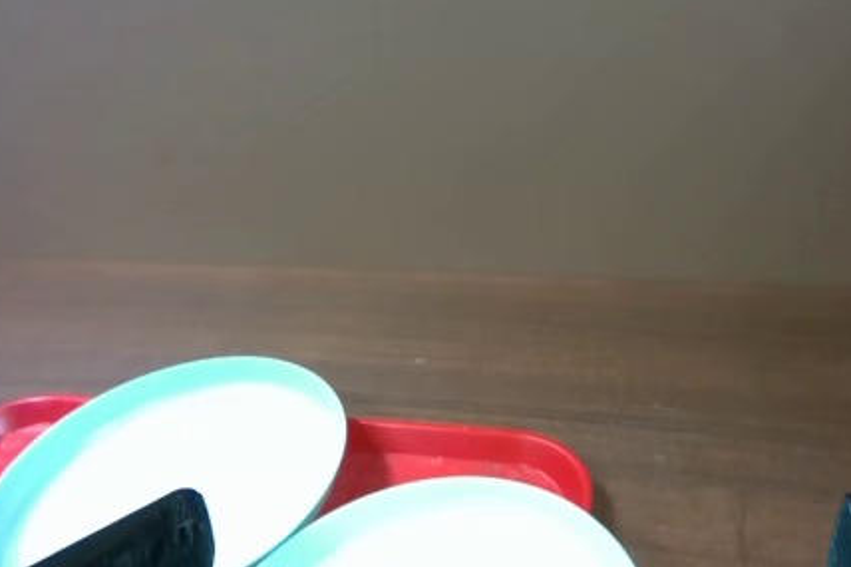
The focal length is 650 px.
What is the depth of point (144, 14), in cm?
58.2
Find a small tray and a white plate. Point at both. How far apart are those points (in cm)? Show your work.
Small tray: at (400, 450), depth ≈ 39.2 cm
White plate: at (223, 426), depth ≈ 40.6 cm
Offset across the image ≈ 11.5 cm
Depth offset = 40.6 − 39.2 = 1.4 cm
Straight-line distance = √(offset across the image² + depth offset²) = √(11.5² + 1.4²) = 11.6 cm
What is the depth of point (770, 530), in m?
0.334
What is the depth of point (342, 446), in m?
0.349
